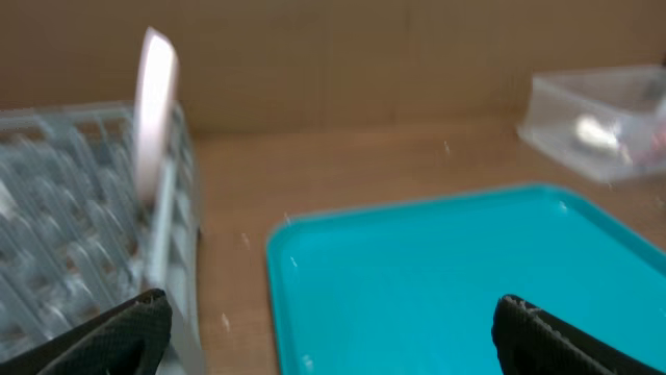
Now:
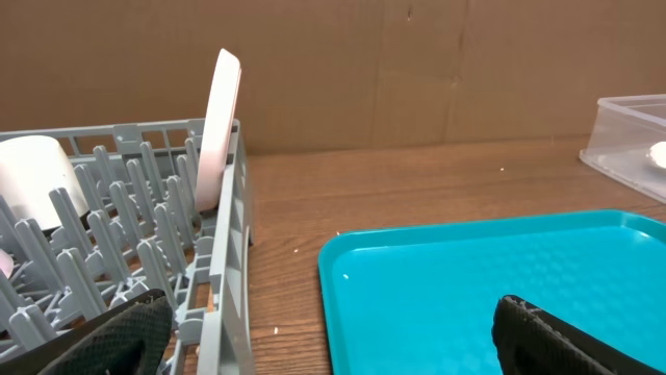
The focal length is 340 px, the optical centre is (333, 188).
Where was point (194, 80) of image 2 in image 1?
[128, 62]
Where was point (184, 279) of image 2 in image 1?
[131, 278]
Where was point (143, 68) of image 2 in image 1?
[68, 49]
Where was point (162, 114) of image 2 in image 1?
[97, 98]
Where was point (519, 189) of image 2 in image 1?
[460, 166]
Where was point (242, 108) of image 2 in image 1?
[185, 90]
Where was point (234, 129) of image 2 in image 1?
[174, 118]
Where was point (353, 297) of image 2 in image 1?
[300, 283]
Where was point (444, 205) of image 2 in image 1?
[390, 186]
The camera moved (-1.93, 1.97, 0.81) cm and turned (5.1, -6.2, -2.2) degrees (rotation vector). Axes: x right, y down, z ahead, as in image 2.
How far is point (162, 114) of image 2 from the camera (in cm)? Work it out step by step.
Same point in image 1: (97, 98)
Lens distortion: small
With the camera's turn undone = (97, 98) rotated by (-5.1, 6.2, 2.2) degrees = (154, 127)
Parallax in y = 127 − 114 = 13 px
Pixels from centre = 127 − 188 = -61 px
Depth = (focal length × move down − pixels from centre × move ahead) / parallax = (340 × 1.97 − (-61) × 0.81) / 13 = (669.8 − (-49.41)) / 13 = 719.21 / 13 = 55.3 cm
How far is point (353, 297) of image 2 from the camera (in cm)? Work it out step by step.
Same point in image 1: (300, 283)
Lens distortion: small
With the camera's turn undone = (300, 283) rotated by (-5.1, 6.2, 2.2) degrees = (332, 315)
Parallax in x = 332 − 353 = -21 px
Pixels from centre = 332 − 333 = -1 px
Depth = (focal length × move right − pixels from centre × move ahead) / parallax = (340 × (-1.93) − (-1) × 0.81) / (-21) = (-656.2 − (-0.81)) / (-21) = -655.39 / (-21) = 31.2 cm
